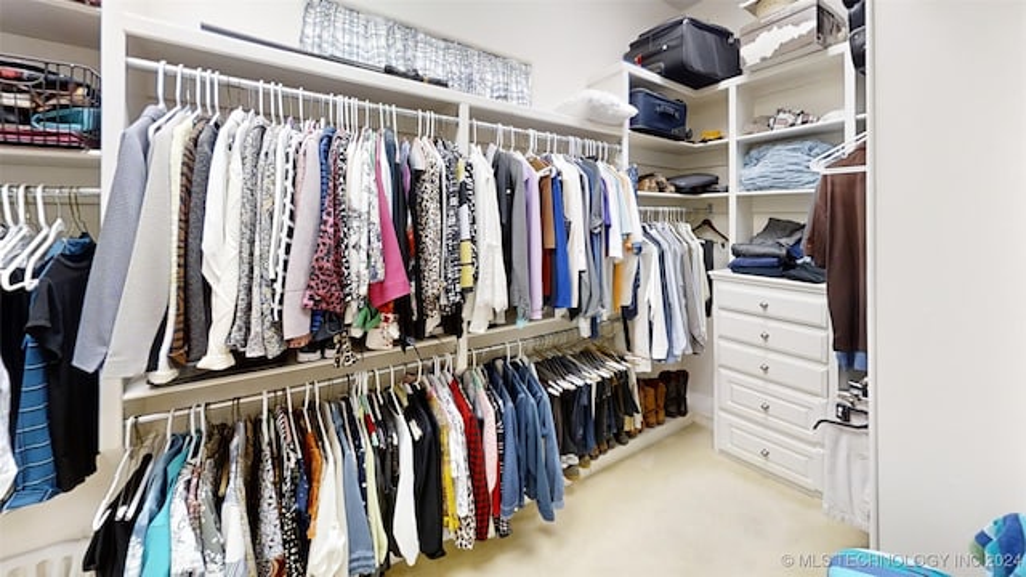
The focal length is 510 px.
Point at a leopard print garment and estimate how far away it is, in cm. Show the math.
Pixel: (247, 233)
Opposite edges: (239, 350), (255, 119)
Size in pixels = sqrt((255 - 239)**2 + (350 - 119)**2) = 232 px
Actual size ~ 69.7 cm
Depth = focal length * actual size / size in pixels = 510 * 69.7 / 232 = 153.2 cm
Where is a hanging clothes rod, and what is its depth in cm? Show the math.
Pixel: (337, 382)
Opposite edges: (125, 420), (606, 324)
Size in pixels = sqrt((606 - 125)**2 + (420 - 324)**2) = 490 px
Actual size ~ 208.4 cm
Depth = focal length * actual size / size in pixels = 510 * 208.4 / 490 = 216.9 cm
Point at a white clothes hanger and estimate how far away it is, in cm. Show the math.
Pixel: (117, 475)
Opposite edges: (96, 529), (135, 417)
Size in pixels = sqrt((135 - 96)**2 + (529 - 417)**2) = 119 px
Actual size ~ 34.1 cm
Depth = focal length * actual size / size in pixels = 510 * 34.1 / 119 = 146.1 cm
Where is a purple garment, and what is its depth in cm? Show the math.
Pixel: (534, 238)
Opposite edges: (526, 159), (536, 319)
Size in pixels = sqrt((536 - 526)**2 + (319 - 159)**2) = 160 px
Actual size ~ 66.4 cm
Depth = focal length * actual size / size in pixels = 510 * 66.4 / 160 = 211.7 cm
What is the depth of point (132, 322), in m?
1.40
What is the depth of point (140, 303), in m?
1.41
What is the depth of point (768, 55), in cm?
273.5
